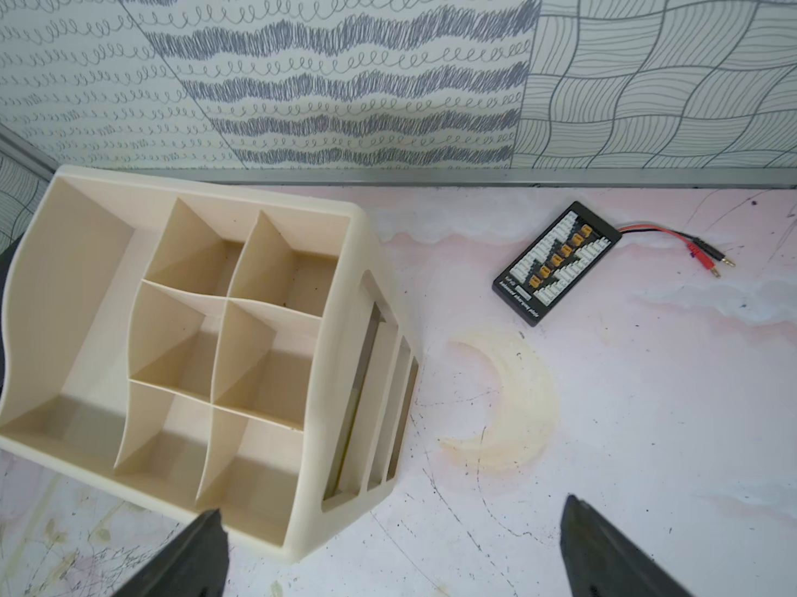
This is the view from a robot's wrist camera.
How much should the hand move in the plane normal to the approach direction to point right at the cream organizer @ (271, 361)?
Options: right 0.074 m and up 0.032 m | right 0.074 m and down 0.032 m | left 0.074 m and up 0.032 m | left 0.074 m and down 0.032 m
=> left 0.074 m and down 0.032 m
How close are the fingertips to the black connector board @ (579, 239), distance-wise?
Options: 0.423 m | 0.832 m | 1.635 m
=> 0.423 m
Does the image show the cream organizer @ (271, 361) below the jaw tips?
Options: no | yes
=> no
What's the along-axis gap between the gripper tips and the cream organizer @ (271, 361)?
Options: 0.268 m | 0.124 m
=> 0.124 m
